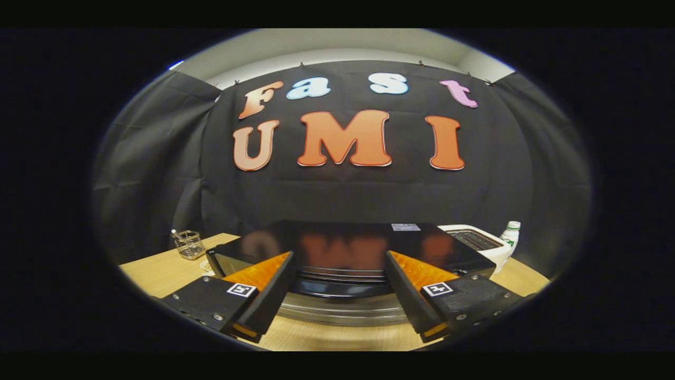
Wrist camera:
- How far is the point at (460,155) from me, looking through this camera, in centimetres?
= 68.7
- How far is the point at (301,192) from me, looking through this camera, in centimetres?
= 83.5
- How far is the point at (423,311) from me, looking through this camera, in centimetres?
= 6.1
